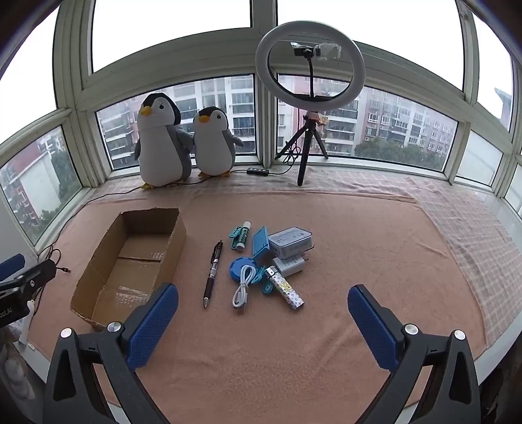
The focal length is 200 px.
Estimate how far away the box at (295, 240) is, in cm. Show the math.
Physical size ~ 7.5 cm
Edges: (270, 249), (311, 235)
Apparent size = sqrt((311 - 270)**2 + (249 - 235)**2) = 43 px
Distance from the camera = focal length * physical size / apparent size = 200 * 7.5 / 43 = 34.9 cm
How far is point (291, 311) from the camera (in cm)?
28.9
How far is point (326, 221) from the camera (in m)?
0.45
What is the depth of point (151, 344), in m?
0.07
